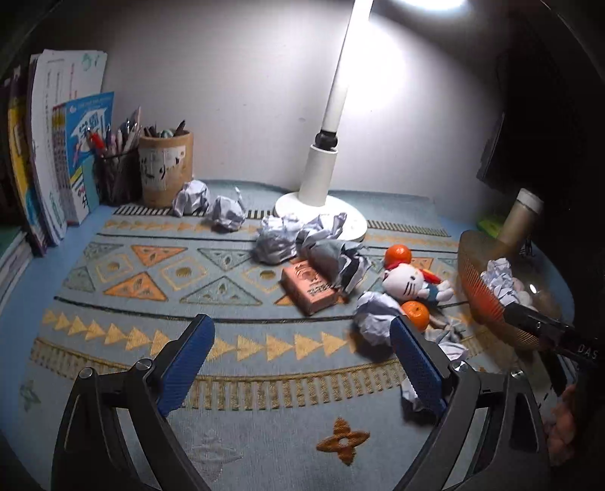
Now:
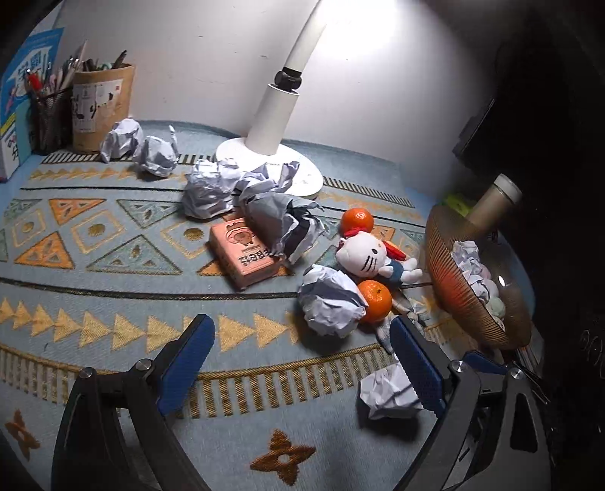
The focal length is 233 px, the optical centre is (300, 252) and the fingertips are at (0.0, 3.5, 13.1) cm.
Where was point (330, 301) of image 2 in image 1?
[378, 316]
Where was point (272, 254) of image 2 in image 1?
[332, 286]
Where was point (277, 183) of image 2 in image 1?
[331, 232]
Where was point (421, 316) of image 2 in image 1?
[457, 328]
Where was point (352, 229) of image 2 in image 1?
[394, 262]
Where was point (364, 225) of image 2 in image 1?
[404, 258]
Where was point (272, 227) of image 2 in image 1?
[330, 266]
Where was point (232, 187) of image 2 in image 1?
[295, 236]
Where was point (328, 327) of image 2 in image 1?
[378, 336]
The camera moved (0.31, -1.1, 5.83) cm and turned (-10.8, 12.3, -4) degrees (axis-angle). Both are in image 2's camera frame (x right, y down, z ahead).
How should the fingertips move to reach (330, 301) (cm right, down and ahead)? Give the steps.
Match in image 1: (378, 316)
Lens distortion: too large to triangulate
Estimated depth ≈ 15.6 cm
Right of the camera ≈ 2.1 cm
Down from the camera ≈ 3.4 cm
From the fingertips = (right, down, depth) - fingertips = (2.1, 3.4, 15.6) - (0.0, 3.5, 13.1) = (2.1, -0.1, 2.5) cm
Between the fingers? no
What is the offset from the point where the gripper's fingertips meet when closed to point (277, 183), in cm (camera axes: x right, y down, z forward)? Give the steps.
Match in image 1: (331, 232)
Lens distortion: small
With the camera's turn undone = (331, 232) rotated by (10.8, -12.3, 4) degrees = (284, 187)
Shift in x = 284 - 277 = 7 px, too small to triangulate
Estimated depth ≈ 20.3 cm
Right of the camera ≈ -2.0 cm
Down from the camera ≈ -6.2 cm
From the fingertips = (right, down, depth) - fingertips = (-2.0, -6.2, 20.3) - (0.0, 3.5, 13.1) = (-2.0, -9.7, 7.2) cm
Between the fingers? no
